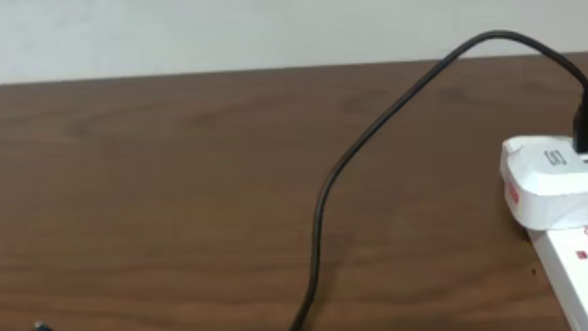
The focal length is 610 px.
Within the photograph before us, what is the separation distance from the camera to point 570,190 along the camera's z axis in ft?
1.032

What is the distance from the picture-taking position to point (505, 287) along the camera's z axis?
0.326 meters

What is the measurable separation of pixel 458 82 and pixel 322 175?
7.56 inches

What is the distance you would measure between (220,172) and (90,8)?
0.249 m

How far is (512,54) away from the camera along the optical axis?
0.596 m

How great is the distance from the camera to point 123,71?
0.633 meters

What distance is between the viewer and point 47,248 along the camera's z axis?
0.405 meters

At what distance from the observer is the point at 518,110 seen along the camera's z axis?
0.496 meters

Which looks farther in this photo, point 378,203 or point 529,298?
point 378,203

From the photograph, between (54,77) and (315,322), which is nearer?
(315,322)

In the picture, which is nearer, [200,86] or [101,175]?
[101,175]

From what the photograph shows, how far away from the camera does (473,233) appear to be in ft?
1.207

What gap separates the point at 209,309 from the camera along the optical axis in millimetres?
340

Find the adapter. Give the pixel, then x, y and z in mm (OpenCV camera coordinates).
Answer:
(555,173), at (144, 5, 319)

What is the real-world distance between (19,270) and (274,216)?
0.524 ft

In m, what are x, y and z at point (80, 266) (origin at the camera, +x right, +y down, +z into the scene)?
(-0.130, 0.062, 0.386)

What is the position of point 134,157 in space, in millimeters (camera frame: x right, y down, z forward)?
(-125, -7, 496)

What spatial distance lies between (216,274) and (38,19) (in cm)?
37.7

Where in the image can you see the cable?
(319, 224)
